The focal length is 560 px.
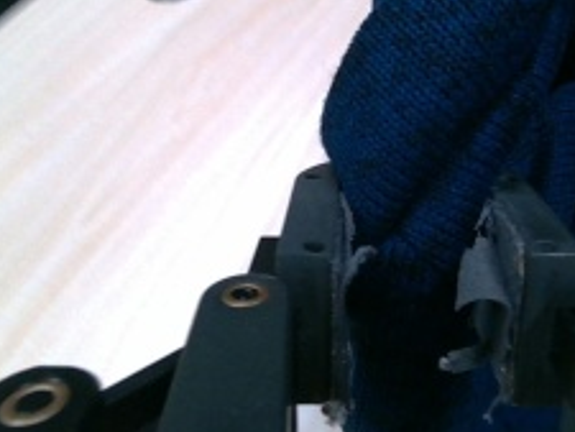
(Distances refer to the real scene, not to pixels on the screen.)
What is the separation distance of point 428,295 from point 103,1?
371mm

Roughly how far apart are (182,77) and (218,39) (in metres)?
0.035

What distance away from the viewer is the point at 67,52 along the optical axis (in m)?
0.370

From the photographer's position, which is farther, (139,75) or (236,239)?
(139,75)

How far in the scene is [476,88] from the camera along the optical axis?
84mm

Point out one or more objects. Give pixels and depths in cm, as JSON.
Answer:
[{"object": "knit", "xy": [484, 67], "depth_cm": 8.3}]

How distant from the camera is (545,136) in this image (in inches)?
3.80

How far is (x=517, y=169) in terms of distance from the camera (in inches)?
3.75

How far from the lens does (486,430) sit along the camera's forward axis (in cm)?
18.3

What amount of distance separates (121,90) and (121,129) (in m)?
0.031

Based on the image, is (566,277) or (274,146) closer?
(566,277)

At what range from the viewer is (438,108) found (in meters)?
0.084

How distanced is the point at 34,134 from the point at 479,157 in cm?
30.7

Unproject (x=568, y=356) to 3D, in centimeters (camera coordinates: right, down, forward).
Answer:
(3.7, 1.9, 6.9)

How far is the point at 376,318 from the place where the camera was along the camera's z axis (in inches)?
3.63

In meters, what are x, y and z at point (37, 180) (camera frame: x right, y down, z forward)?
(-0.134, -0.020, 0.319)

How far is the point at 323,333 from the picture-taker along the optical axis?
77 millimetres

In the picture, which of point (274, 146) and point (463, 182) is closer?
point (463, 182)
